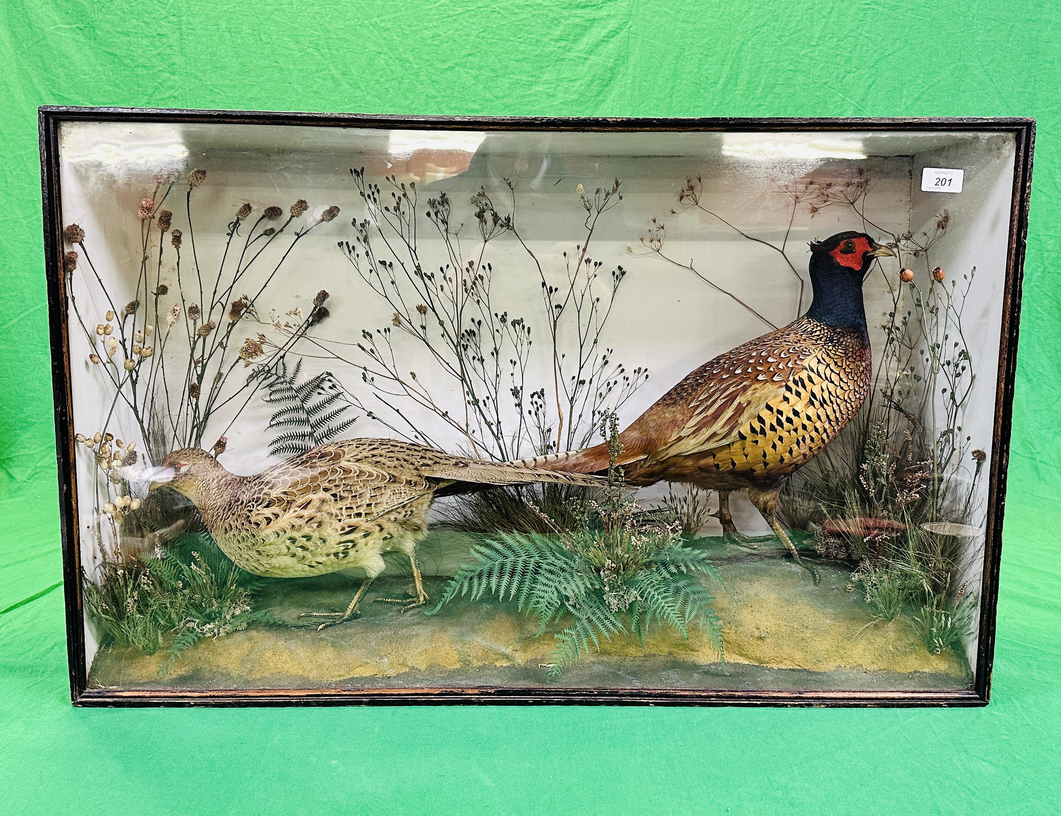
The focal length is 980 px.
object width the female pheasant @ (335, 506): 7.3 inches.
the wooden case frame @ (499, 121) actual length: 38.3 inches.
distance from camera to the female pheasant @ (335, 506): 40.3 inches.
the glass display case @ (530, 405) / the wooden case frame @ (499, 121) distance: 11.8 inches.
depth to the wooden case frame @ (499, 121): 38.3 inches.
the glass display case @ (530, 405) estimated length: 39.6 inches.
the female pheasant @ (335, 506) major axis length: 18.5 inches.
